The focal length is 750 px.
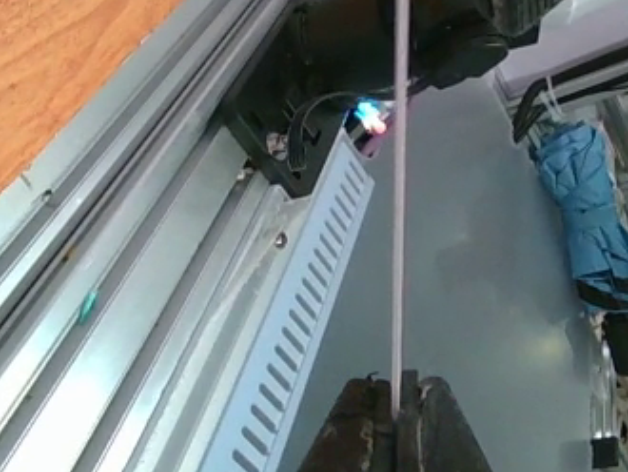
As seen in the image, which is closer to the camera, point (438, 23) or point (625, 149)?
point (438, 23)

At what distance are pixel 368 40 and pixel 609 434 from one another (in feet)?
1.76

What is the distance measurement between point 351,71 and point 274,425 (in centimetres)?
19.0

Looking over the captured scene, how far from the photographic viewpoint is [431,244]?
0.53 metres

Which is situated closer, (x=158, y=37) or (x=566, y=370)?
(x=158, y=37)

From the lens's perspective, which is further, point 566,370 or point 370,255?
point 566,370

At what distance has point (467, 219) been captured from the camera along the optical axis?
0.59 meters

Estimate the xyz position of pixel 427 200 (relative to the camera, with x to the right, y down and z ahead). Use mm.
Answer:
(83, -26, 540)

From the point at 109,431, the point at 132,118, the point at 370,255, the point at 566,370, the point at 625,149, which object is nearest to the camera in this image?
the point at 109,431

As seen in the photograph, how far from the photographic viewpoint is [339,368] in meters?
0.40

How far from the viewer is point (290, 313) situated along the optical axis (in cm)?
37.8

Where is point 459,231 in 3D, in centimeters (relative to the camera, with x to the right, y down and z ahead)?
(11.4, -0.4, 57.5)

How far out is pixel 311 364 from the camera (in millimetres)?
383

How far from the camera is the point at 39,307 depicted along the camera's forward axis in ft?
0.90

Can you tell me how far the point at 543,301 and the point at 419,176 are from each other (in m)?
0.23

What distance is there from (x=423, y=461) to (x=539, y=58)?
2.398 ft

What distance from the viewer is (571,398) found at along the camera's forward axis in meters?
0.69

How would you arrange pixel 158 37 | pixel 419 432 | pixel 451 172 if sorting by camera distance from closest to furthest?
1. pixel 419 432
2. pixel 158 37
3. pixel 451 172

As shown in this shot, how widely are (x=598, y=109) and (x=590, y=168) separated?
0.40 metres

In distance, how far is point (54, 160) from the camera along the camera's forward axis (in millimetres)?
289

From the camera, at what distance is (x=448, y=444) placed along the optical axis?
74 millimetres

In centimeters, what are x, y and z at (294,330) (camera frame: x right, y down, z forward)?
(-0.9, 4.5, 37.6)

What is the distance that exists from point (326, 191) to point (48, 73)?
17.8 cm
